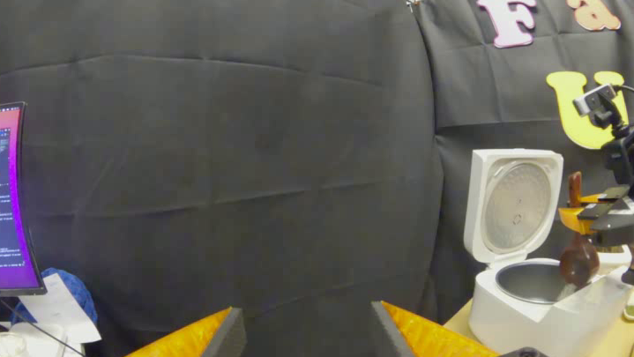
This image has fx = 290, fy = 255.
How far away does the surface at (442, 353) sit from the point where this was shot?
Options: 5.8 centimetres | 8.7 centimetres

8.7 centimetres

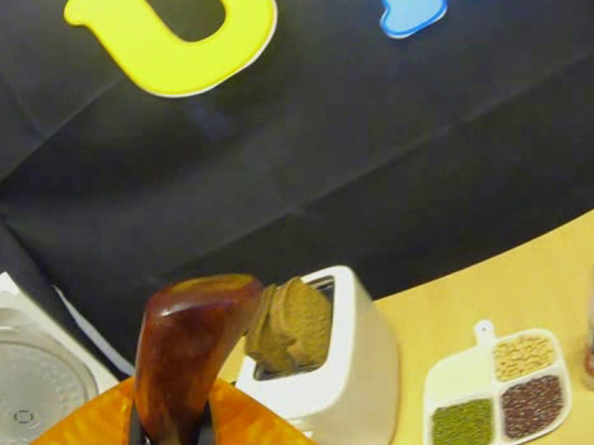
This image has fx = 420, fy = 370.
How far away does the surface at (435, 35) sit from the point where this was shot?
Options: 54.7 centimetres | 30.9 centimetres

54.7 centimetres

